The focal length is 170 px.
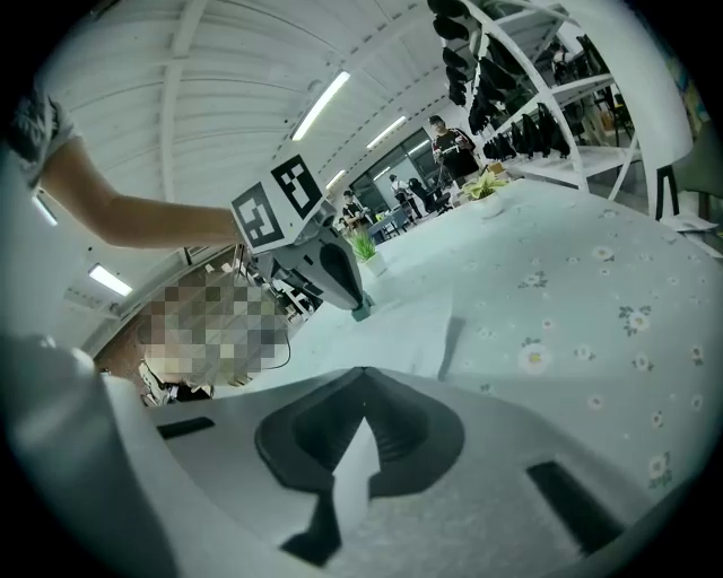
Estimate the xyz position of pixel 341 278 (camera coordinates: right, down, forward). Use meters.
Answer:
(-0.031, -0.007, 0.235)

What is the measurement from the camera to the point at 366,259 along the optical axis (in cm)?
40.1

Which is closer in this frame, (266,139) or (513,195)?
(513,195)

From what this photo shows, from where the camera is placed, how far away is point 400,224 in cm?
333.5

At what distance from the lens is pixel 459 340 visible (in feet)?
0.418

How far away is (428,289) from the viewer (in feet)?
0.732

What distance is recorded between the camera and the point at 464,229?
0.318 metres

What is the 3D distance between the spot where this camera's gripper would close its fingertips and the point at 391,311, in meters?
0.137

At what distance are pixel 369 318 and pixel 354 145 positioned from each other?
5.309 metres

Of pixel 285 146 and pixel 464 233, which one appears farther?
pixel 285 146

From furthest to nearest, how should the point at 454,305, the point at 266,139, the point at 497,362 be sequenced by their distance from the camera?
1. the point at 266,139
2. the point at 454,305
3. the point at 497,362

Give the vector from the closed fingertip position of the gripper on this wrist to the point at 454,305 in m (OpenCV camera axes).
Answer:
(0.103, -0.030, 0.059)

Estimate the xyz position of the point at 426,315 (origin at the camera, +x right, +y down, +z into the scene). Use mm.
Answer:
(70, 36, 181)

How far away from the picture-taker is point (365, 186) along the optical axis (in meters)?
5.231

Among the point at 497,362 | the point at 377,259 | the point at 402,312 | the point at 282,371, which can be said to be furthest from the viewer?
the point at 377,259

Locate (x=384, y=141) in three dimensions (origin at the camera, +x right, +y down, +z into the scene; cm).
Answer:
(66.4, -450.2, 446.0)

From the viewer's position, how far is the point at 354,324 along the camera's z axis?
0.270 m

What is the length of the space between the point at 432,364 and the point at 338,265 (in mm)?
168

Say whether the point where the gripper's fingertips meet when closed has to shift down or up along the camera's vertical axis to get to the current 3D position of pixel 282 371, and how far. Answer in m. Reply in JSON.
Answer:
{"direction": "down", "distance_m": 0.110}

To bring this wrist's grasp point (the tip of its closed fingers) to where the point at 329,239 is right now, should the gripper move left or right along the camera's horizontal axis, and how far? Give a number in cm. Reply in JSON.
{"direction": "left", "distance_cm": 3.9}

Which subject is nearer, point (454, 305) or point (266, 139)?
point (454, 305)

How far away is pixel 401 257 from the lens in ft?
1.356

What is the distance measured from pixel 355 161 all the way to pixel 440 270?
6.105 meters

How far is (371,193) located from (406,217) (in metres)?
2.553

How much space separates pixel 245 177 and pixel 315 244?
3.718 metres

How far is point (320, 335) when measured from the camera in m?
0.313

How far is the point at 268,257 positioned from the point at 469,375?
207mm
